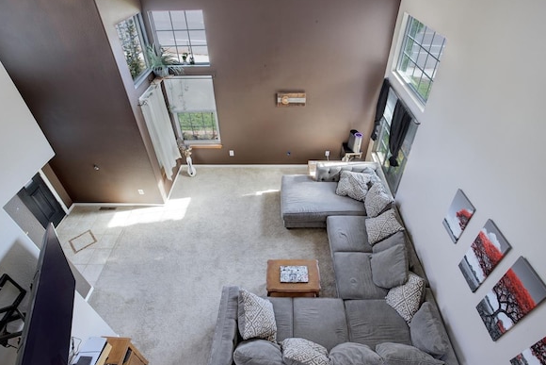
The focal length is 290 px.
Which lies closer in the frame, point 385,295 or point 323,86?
point 385,295

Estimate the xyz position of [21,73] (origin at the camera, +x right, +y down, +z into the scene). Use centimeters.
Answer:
(-312, -135, 365)

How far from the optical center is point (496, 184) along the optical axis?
2257 mm

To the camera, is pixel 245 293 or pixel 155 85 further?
pixel 155 85

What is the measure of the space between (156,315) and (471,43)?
14.7 feet

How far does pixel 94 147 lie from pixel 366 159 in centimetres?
481

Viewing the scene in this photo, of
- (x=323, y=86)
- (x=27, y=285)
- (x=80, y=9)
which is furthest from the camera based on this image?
(x=323, y=86)

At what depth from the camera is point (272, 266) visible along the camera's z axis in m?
3.76

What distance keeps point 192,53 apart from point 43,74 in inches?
81.7

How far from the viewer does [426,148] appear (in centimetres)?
350

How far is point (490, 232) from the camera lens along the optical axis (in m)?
2.31

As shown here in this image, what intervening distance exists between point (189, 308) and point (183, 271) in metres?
0.59

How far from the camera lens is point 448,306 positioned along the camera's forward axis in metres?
2.93

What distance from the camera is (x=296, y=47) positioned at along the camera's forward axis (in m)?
4.62

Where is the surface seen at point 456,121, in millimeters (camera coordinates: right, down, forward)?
(1792, -600, 2863)

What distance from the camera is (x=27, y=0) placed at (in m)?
3.16

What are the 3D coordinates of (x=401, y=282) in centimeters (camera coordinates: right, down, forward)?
(142, 110, 324)

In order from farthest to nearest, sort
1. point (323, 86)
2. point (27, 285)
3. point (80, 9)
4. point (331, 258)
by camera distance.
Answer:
1. point (323, 86)
2. point (331, 258)
3. point (80, 9)
4. point (27, 285)

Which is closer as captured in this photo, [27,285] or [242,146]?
[27,285]

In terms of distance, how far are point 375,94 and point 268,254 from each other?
324 centimetres

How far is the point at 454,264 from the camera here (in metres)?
2.85

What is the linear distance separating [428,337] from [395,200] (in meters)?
2.21

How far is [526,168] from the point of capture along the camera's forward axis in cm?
197
